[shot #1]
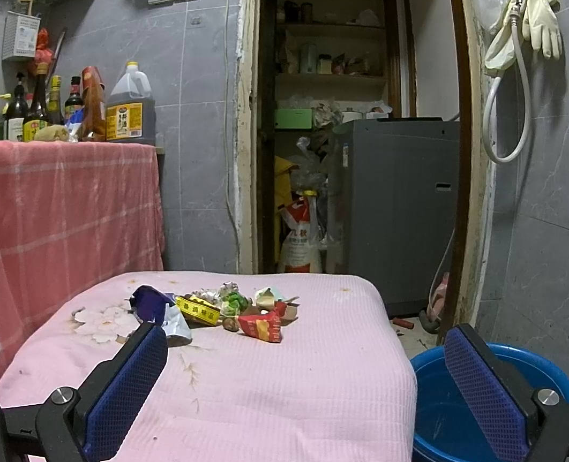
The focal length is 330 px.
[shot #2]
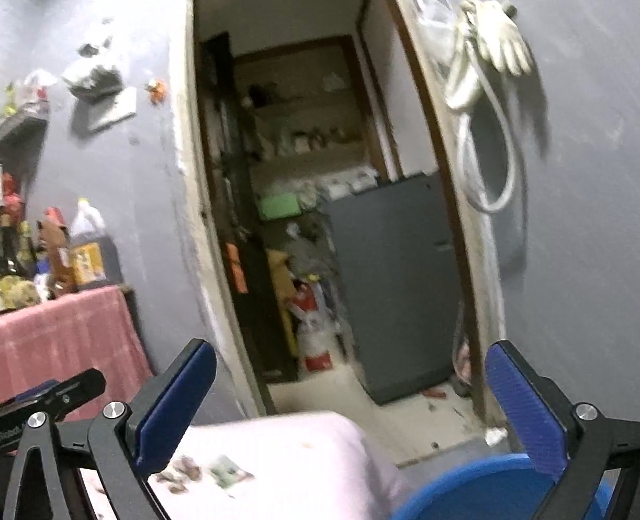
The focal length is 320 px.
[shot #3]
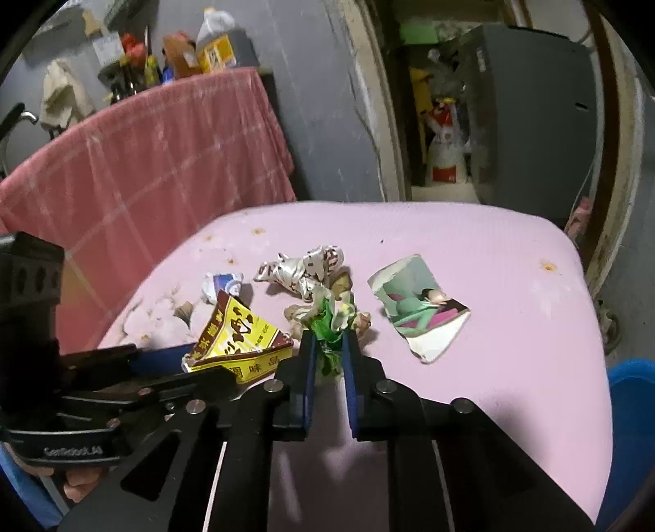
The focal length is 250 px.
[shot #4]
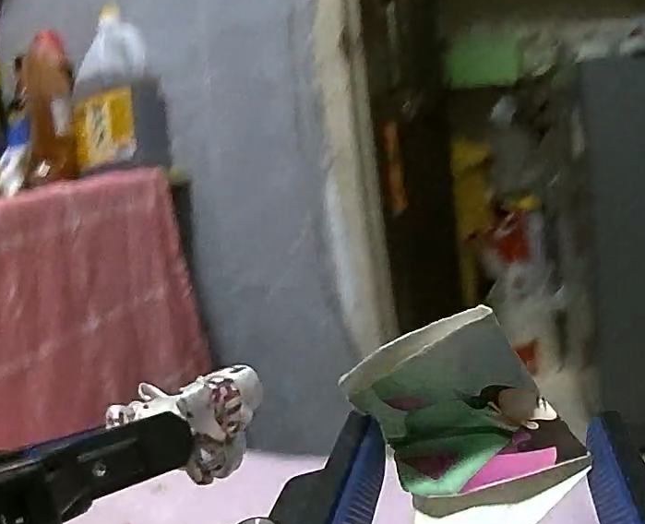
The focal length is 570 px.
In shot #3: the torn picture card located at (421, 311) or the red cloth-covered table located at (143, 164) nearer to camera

The torn picture card

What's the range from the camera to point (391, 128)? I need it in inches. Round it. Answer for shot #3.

20 in

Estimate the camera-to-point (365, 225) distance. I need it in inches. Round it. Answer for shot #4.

30 in

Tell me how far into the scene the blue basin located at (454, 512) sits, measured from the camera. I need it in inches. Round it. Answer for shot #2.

12 in

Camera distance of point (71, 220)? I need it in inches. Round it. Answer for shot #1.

18 in

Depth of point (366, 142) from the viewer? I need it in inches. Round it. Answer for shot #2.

77 in

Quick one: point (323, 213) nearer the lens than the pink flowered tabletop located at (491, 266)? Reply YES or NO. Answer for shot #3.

NO

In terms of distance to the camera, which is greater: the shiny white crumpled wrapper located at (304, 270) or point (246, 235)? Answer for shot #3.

Point (246, 235)

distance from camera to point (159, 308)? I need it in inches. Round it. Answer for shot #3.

8 in

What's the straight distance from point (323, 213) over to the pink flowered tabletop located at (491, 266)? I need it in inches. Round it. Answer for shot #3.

7 in

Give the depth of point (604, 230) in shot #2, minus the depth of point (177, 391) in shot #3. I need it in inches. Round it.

14 in

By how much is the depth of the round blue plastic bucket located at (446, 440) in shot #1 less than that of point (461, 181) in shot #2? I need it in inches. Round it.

7 in

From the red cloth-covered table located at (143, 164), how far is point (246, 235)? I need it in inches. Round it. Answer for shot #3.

8 in

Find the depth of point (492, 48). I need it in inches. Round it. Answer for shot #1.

26 in

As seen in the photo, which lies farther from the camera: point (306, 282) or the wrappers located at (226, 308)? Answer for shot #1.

Point (306, 282)

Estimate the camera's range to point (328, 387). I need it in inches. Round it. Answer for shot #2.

59 in

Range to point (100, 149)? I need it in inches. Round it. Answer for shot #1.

21 in

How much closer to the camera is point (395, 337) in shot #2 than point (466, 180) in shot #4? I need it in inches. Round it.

16 in

